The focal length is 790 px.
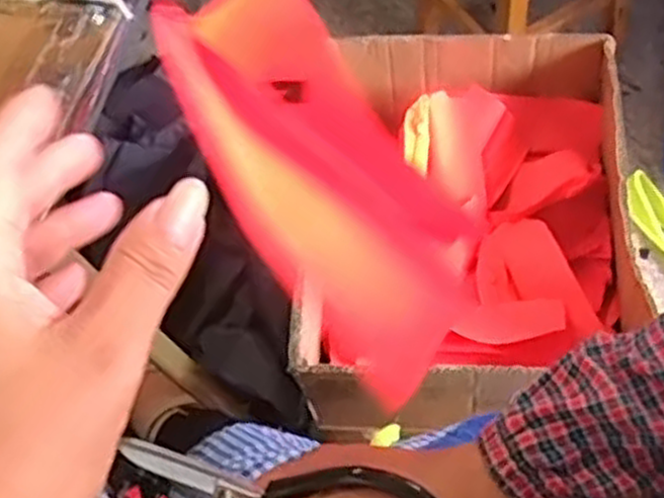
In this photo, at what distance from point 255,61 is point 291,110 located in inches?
1.15

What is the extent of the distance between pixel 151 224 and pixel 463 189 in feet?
2.061

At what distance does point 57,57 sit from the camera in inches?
17.49

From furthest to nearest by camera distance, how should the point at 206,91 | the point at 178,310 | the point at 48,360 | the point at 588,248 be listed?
1. the point at 588,248
2. the point at 178,310
3. the point at 206,91
4. the point at 48,360

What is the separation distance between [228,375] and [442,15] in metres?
0.808

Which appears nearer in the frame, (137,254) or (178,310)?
(137,254)

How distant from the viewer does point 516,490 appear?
0.380 meters

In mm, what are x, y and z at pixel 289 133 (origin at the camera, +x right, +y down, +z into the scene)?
(-20, -58, 400)

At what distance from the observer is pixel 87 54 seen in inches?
17.49

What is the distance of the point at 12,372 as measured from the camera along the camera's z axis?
21.4 cm

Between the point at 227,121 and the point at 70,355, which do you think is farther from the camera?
the point at 227,121

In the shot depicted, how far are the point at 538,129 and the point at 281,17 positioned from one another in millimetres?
566

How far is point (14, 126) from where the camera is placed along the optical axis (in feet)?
0.870

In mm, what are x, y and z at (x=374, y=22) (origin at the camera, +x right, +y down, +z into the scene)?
(78, -414, 1446)

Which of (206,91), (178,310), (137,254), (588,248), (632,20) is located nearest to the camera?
(137,254)

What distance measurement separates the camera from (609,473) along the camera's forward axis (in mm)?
375

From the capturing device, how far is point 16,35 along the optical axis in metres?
0.454

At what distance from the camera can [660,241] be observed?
1147 mm

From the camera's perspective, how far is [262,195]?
15.08 inches

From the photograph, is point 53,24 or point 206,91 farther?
point 53,24

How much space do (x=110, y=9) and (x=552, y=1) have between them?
1.172 metres

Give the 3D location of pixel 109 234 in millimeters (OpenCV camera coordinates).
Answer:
(-83, -6, 311)

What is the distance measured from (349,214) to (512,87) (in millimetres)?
543
